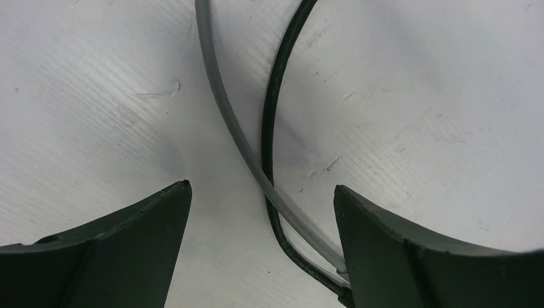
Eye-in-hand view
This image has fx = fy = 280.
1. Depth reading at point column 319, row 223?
Point column 319, row 223 has a depth from the camera of 18.6 centimeters.
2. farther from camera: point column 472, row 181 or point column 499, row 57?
When point column 472, row 181 and point column 499, row 57 are compared by camera distance, the farther is point column 472, row 181.
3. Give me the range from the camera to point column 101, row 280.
The camera sees point column 101, row 280 at a depth of 7.4 centimeters.
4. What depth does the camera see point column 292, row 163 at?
Point column 292, row 163 appears at a camera distance of 16.5 centimeters.
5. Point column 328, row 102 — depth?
The distance from the camera to point column 328, row 102 is 15.3 centimeters.
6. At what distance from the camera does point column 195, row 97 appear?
Point column 195, row 97 sits 14.2 centimeters from the camera.
